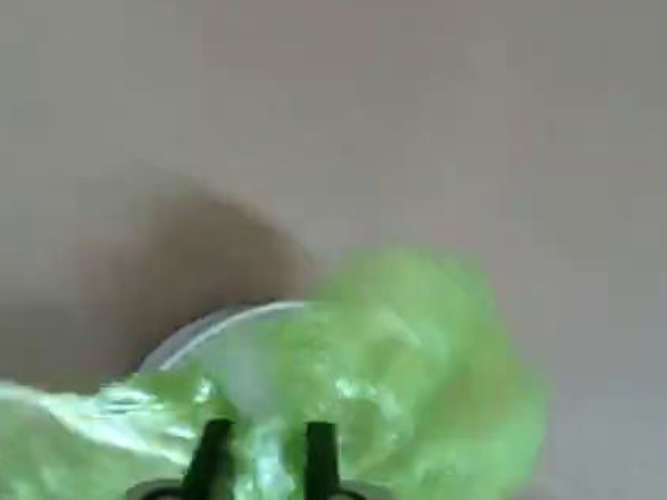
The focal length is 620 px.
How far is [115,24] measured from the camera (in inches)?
7.68

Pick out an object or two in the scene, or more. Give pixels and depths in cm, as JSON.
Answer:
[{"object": "lettuce", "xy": [415, 343], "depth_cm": 16.6}]

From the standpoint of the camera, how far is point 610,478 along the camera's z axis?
357mm

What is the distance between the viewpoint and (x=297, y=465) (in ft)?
0.471

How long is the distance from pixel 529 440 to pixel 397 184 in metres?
0.119

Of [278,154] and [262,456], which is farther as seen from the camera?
[278,154]

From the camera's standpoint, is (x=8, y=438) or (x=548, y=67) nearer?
(x=8, y=438)

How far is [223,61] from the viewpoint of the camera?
0.215 metres

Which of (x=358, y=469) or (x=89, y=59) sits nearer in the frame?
(x=358, y=469)

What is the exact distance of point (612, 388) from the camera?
0.347 m

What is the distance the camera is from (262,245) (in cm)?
23.0

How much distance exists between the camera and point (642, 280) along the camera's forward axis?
13.77 inches

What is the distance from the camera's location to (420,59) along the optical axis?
0.847 ft

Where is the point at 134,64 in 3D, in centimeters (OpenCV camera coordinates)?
(-6.5, -6.1, 20.0)

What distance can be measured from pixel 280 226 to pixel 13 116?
0.098 meters

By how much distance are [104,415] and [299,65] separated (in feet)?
0.472

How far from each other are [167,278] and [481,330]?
0.350 ft

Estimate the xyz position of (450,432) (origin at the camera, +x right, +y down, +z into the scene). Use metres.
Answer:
(0.030, 0.048, 0.161)
